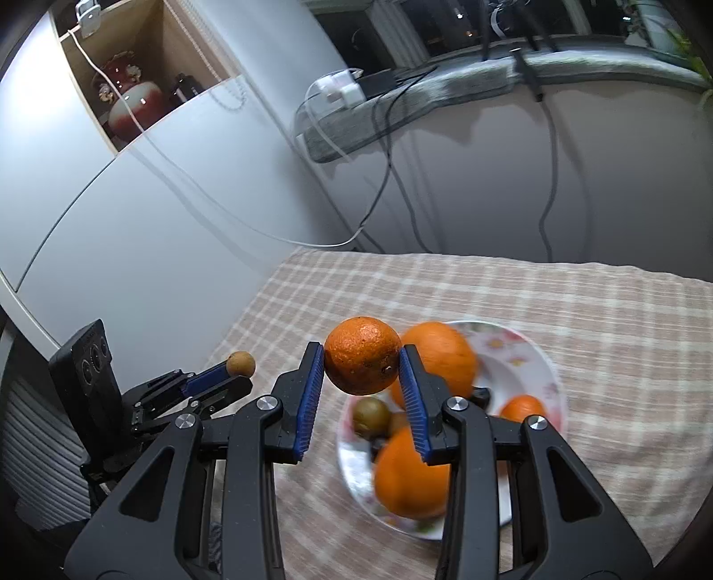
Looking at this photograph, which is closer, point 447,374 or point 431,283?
point 447,374

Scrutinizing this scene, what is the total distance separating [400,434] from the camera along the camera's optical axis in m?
0.161

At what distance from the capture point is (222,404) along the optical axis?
174 millimetres

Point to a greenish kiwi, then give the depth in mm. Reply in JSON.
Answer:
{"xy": [372, 415], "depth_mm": 192}

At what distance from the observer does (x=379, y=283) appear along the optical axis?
0.368 meters

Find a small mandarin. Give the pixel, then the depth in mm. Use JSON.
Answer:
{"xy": [521, 408], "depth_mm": 138}

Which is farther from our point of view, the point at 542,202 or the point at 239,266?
the point at 239,266

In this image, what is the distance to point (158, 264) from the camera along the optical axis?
1.277 ft

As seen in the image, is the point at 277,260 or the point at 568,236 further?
the point at 277,260

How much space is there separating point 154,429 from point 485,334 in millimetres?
271

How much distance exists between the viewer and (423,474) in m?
0.125

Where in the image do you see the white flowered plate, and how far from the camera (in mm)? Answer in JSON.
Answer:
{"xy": [512, 352], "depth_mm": 189}

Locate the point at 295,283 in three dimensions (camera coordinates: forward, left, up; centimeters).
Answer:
(48.2, 11.2, -0.2)

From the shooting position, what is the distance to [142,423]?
139mm

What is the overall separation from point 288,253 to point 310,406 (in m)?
0.530

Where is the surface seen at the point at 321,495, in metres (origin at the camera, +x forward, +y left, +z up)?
(0.197, 0.034, -0.198)

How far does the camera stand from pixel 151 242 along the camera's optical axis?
0.375 m

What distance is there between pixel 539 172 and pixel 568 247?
14.6 centimetres

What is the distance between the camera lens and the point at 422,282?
1.094 feet

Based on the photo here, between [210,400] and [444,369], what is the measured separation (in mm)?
170
